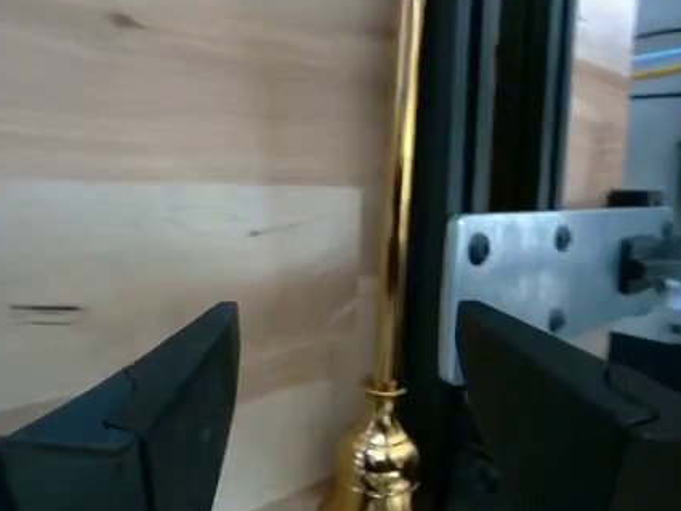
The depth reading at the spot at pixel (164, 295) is 4.5 in.
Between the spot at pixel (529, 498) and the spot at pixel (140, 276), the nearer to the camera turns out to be the spot at pixel (529, 498).
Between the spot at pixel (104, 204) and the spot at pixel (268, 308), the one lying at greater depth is the spot at pixel (268, 308).
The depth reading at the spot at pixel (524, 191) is 7.4 in.
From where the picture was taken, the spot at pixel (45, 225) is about 3.8 in away.
